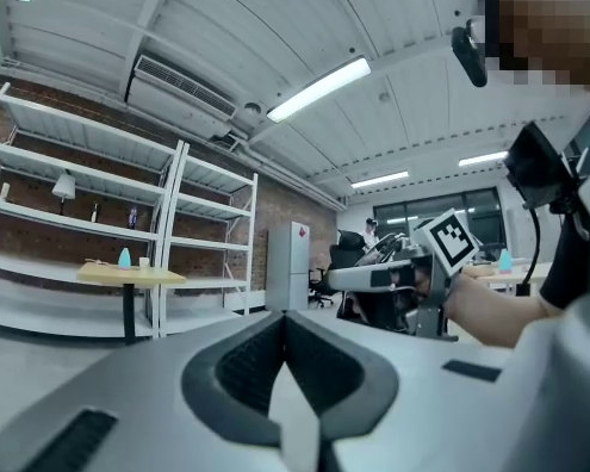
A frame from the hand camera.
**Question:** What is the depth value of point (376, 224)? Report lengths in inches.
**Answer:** 129.3 in

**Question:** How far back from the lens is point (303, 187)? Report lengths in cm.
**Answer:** 392.4 cm

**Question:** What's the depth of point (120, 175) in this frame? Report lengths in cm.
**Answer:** 147.0 cm

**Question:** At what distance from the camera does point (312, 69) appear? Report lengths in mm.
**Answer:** 1532 mm

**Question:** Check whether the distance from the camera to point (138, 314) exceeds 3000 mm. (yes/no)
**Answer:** No

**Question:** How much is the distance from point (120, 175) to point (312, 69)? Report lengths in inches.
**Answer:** 98.3 in

